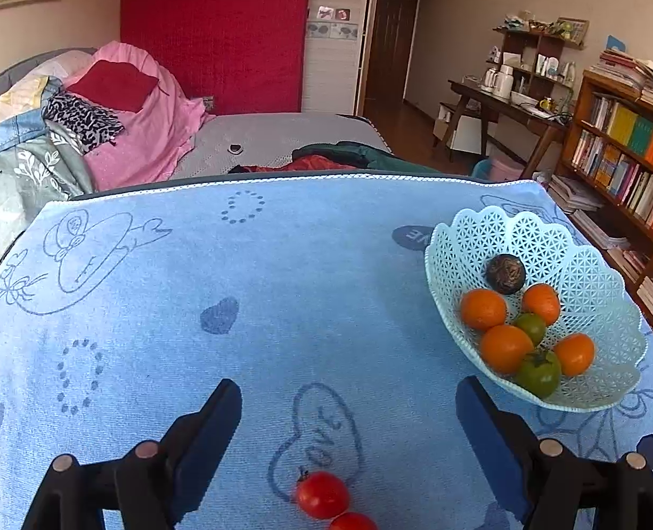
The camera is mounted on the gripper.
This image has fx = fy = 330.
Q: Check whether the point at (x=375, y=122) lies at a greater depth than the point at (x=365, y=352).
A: Yes.
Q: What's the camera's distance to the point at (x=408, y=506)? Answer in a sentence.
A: The camera is 15.0 cm from the point at (x=408, y=506).
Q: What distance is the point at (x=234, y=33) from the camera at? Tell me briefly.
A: Approximately 224.3 cm.
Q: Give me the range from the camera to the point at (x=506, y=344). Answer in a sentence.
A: It's about 20.5 cm away.
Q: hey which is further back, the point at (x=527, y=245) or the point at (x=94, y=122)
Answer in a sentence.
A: My answer is the point at (x=94, y=122).
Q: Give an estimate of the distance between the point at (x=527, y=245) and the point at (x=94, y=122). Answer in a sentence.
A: I'd say 133.1 cm.
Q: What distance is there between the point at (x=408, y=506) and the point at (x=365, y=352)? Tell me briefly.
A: ~11.6 cm
